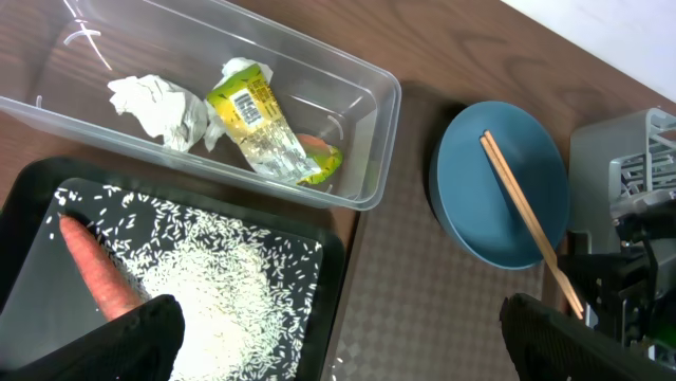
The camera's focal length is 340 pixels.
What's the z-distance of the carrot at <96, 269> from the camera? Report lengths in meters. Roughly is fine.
0.28 m
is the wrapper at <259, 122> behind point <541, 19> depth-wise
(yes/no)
no
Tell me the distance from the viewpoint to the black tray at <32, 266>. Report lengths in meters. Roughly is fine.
0.28 m
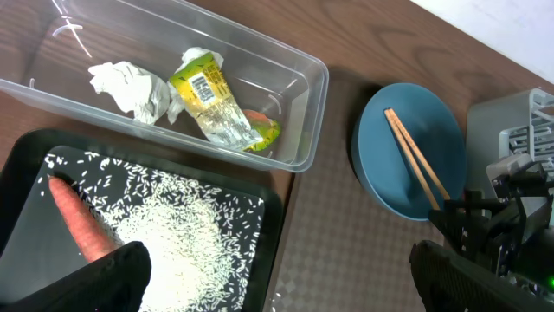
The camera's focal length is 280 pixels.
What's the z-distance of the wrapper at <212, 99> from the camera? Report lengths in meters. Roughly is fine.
0.32 m
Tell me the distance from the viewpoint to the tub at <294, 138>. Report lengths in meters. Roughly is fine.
0.35 m
